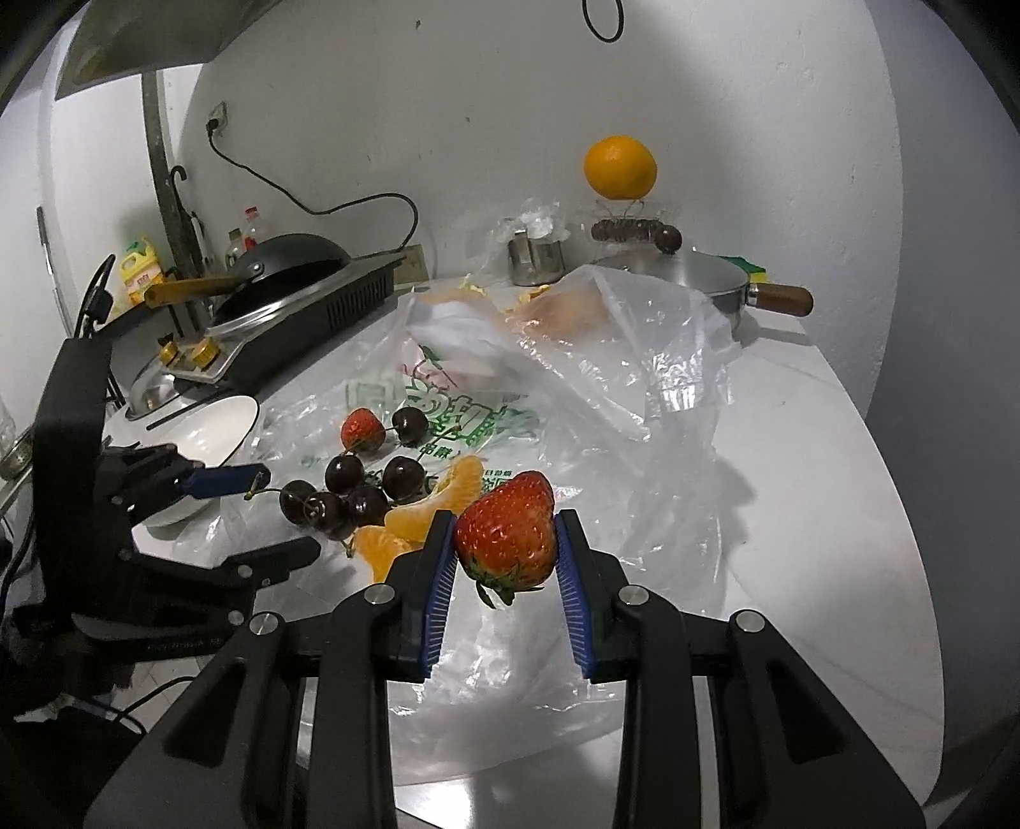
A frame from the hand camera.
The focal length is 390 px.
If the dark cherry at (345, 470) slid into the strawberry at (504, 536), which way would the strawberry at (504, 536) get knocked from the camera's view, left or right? Right.
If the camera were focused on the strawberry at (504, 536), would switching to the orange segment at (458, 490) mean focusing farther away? Yes.
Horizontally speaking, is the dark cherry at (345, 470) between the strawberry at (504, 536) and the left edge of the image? Yes.
